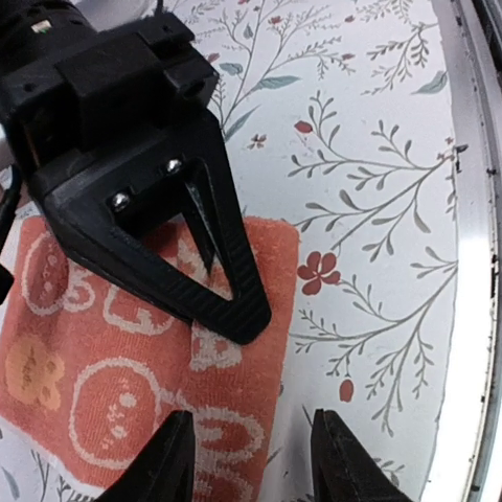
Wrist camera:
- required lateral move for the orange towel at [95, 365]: Left.
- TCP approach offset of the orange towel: 4.5 cm.
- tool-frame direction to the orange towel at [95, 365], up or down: Down.
